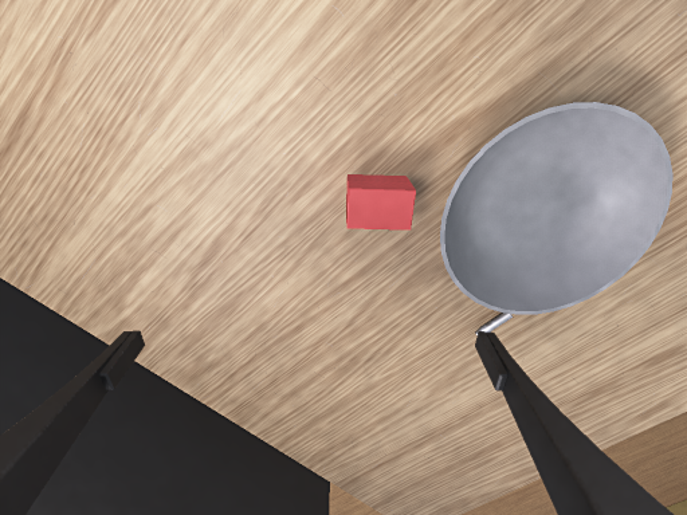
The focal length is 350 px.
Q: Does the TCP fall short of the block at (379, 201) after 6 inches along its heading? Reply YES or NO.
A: NO
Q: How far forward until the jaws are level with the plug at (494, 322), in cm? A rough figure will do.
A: 15 centimeters
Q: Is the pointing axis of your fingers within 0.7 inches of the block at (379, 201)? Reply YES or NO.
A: NO
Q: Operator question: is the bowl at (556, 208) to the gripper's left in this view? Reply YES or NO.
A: NO
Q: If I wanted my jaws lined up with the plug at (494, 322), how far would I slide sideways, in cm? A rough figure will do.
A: 14 centimeters to the right
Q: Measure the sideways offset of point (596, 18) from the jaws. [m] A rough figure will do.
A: 0.16 meters to the right
